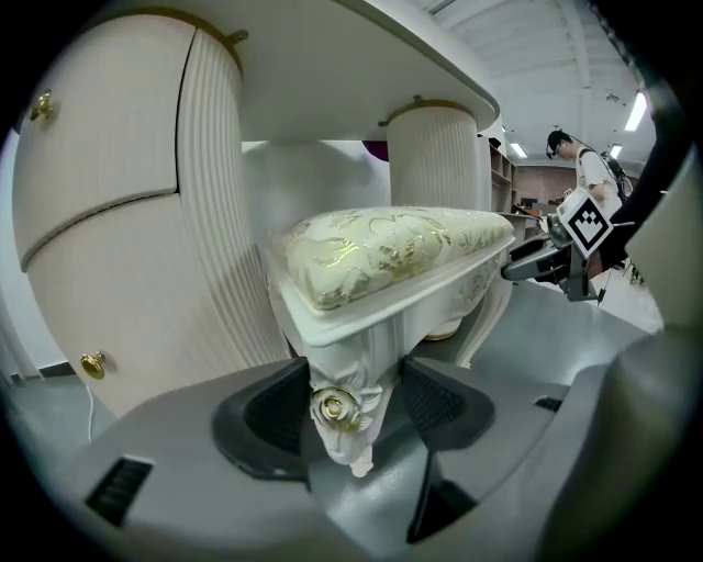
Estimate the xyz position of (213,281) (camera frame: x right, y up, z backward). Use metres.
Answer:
(-0.164, -0.003, -0.164)

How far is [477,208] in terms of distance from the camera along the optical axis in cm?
38.5

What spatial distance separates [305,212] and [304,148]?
253 millimetres

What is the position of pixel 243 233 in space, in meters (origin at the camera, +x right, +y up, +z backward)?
(-0.159, 0.067, -0.214)

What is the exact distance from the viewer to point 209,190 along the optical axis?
0.459 ft

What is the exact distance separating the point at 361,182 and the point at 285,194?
1.099 feet

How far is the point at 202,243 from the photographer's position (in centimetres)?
14.3

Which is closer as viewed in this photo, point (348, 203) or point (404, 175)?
point (404, 175)

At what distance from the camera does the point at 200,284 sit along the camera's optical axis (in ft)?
0.484

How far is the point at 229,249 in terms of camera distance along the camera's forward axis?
185 mm

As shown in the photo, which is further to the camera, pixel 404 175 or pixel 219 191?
pixel 404 175

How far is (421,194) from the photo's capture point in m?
0.391

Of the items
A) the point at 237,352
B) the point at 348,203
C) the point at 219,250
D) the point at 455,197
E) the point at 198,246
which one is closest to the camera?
the point at 198,246

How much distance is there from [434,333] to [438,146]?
1.806ft

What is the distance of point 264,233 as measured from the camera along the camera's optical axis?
57.3 centimetres

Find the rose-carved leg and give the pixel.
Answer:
[343, 417]

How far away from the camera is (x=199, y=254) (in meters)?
0.141

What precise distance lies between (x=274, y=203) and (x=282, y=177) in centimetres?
10.5
